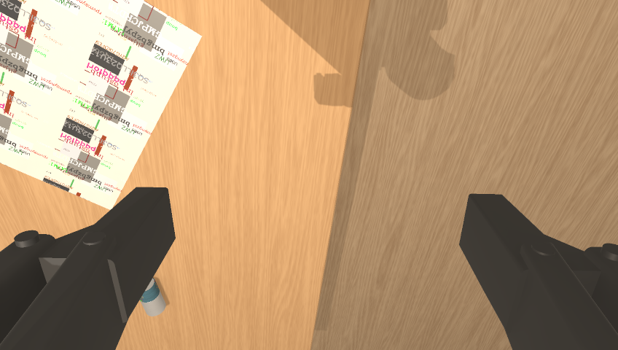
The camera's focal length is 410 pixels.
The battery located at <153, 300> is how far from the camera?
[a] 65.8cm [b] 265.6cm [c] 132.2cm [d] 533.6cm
a
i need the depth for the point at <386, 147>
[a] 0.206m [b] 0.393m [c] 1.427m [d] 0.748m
c
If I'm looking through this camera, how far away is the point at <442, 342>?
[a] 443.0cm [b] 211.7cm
b
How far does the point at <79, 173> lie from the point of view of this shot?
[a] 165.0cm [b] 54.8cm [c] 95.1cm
b
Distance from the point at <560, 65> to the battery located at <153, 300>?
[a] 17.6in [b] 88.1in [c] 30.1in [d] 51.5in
d
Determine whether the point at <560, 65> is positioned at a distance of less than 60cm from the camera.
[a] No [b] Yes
a
